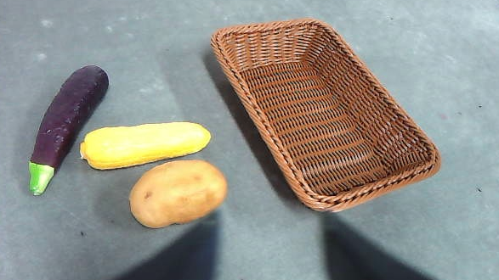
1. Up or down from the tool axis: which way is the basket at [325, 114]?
down
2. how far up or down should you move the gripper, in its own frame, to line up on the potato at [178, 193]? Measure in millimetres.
95 millimetres down
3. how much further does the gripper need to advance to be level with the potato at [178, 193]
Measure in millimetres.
roughly 202 millimetres
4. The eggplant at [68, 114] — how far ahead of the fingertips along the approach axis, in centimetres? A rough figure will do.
roughly 28 centimetres
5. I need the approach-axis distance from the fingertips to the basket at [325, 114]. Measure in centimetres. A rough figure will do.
roughly 39 centimetres
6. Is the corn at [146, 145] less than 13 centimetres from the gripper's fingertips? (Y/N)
N
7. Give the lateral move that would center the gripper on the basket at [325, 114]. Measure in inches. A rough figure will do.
3 inches to the right
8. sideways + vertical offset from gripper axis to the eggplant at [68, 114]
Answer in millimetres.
212 millimetres to the left; 42 millimetres down
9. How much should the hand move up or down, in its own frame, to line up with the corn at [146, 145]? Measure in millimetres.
71 millimetres down
